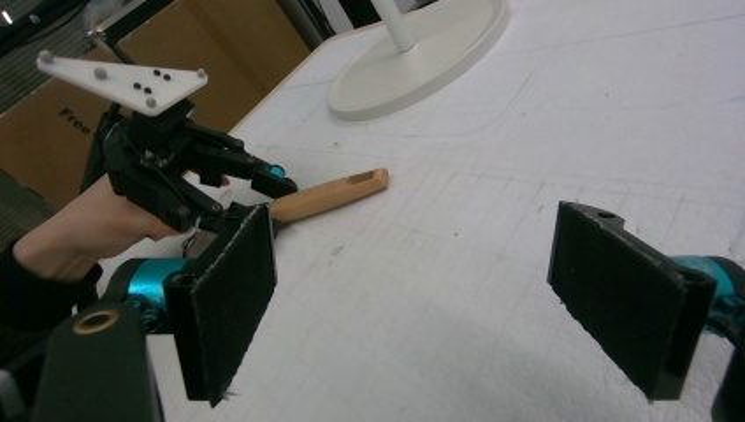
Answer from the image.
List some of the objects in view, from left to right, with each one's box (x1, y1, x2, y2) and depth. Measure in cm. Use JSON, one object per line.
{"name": "brown cardboard box", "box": [0, 0, 309, 206], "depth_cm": 191.9}
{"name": "white round stand base", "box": [329, 0, 510, 121], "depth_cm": 36.4}

